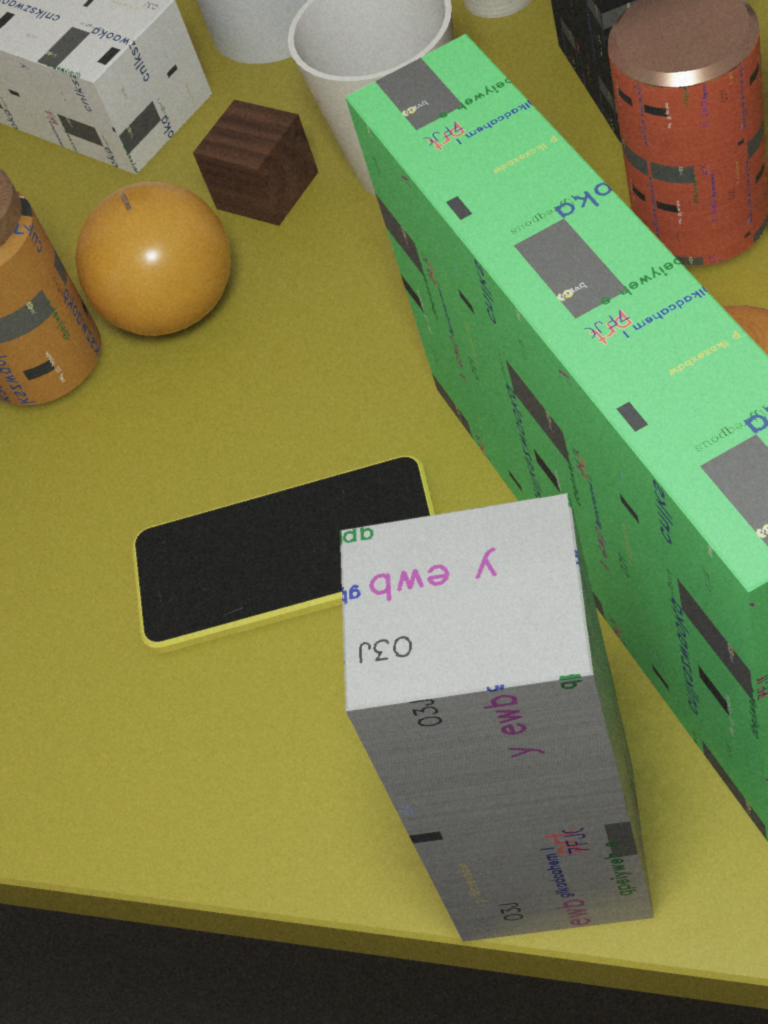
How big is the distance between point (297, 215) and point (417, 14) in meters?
0.12

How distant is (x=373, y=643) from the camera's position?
1.667ft

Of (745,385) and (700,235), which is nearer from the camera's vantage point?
(745,385)

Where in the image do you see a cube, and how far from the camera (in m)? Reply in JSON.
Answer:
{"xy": [256, 162], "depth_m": 0.869}

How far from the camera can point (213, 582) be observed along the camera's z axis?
2.506ft

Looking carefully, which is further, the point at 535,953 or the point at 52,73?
the point at 52,73

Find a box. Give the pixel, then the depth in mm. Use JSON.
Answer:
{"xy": [495, 715], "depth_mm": 503}

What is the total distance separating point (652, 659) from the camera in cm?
66.8

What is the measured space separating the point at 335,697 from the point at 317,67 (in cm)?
34.0

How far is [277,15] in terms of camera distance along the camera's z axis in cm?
95.5

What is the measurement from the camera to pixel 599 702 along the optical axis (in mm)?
500

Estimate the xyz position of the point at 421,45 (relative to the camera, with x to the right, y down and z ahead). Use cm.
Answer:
(2.0, -24.4, 87.7)

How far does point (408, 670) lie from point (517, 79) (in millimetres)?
516

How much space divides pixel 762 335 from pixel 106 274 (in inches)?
12.66

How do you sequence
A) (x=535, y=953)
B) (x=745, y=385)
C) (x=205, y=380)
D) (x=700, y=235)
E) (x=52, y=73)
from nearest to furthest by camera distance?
(x=745, y=385), (x=535, y=953), (x=700, y=235), (x=205, y=380), (x=52, y=73)

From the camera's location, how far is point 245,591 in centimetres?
75.7

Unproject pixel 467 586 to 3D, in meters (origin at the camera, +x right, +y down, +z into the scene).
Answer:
(0.025, 0.023, 0.512)

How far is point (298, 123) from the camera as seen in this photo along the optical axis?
0.89 m

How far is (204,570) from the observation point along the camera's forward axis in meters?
0.77
